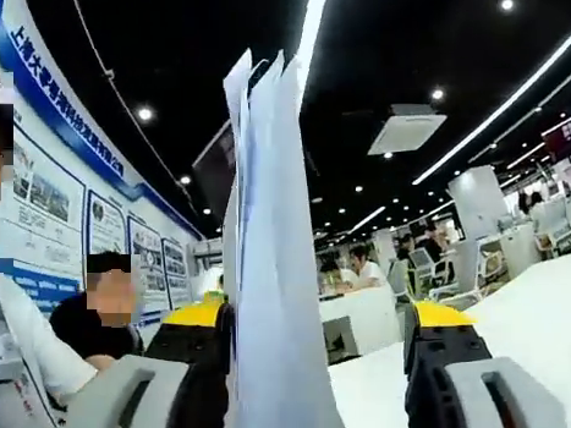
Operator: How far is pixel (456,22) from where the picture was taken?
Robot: It's roughly 1675 mm from the lens.
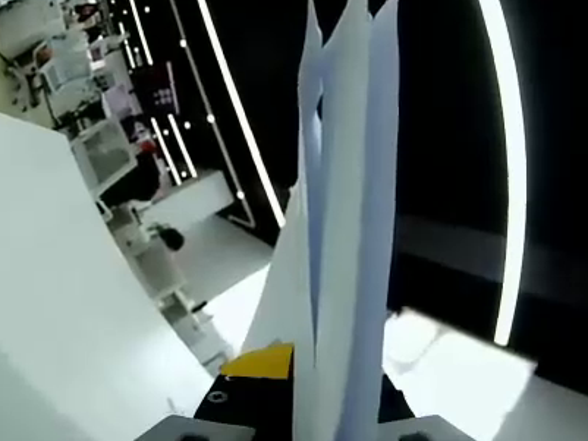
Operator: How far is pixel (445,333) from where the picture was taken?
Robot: It's roughly 2875 mm from the lens.
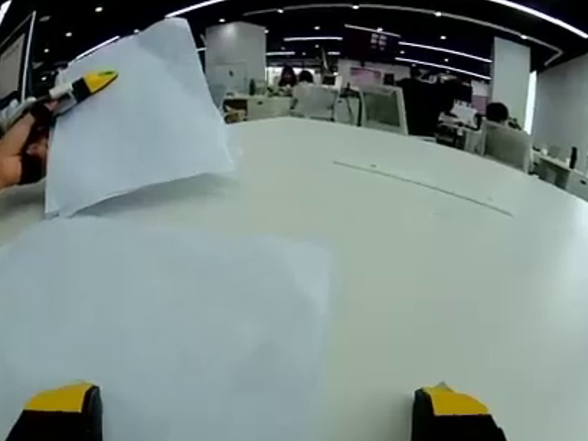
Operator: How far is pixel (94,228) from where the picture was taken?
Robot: It's roughly 239 mm from the lens.
